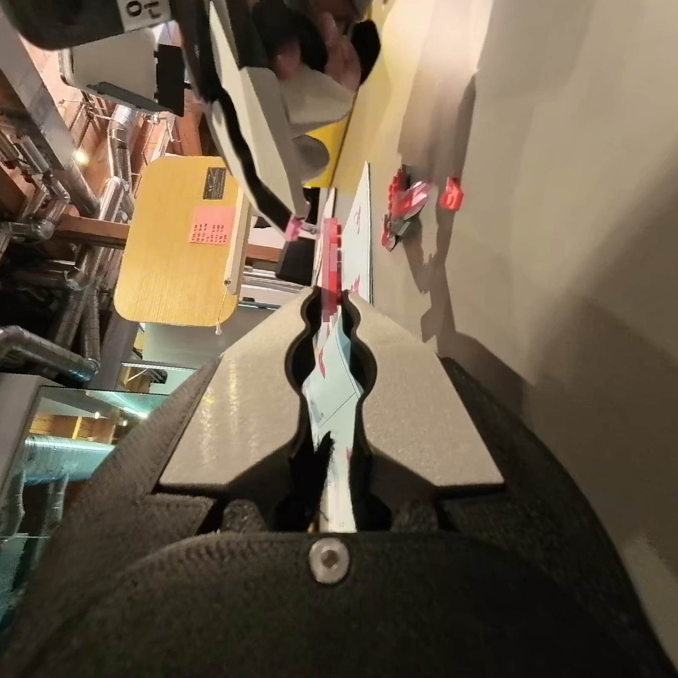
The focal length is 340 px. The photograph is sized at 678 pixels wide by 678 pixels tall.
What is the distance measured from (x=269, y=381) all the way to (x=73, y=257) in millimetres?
4390

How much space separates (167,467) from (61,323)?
4005 millimetres

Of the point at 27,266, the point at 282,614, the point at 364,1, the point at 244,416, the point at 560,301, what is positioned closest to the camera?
the point at 282,614

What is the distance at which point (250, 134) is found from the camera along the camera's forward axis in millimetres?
152

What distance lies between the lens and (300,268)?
3219 millimetres

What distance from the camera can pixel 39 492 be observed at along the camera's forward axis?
3.497 metres

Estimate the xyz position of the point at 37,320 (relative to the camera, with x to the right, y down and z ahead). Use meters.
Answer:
(-2.967, -0.183, 3.310)

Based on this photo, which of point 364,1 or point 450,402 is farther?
point 364,1

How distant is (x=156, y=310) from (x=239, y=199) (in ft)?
0.826

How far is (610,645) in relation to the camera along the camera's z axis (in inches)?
1.75

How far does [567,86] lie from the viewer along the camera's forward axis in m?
0.108

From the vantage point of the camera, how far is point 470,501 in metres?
0.064

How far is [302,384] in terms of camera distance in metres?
0.108

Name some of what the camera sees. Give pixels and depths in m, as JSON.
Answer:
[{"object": "small brick", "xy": [293, 227], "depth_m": 0.166}, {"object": "assembly", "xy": [331, 261], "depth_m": 0.148}]

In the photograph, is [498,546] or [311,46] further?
[311,46]

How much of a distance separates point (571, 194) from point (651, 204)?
25mm

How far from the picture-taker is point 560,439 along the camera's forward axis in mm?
96

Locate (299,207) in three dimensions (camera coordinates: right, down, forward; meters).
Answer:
(-0.019, -0.061, 0.157)
